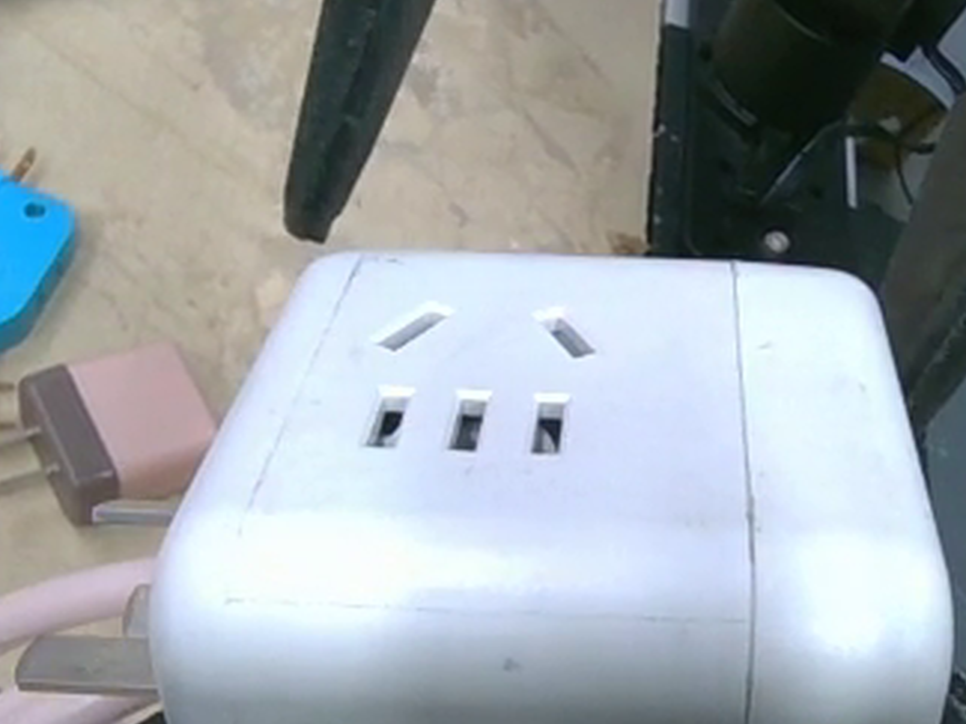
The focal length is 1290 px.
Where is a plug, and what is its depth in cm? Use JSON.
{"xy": [556, 621], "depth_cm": 8.8}
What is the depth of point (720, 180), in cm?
51.3
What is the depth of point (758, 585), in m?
0.089
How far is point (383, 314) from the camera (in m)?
0.114
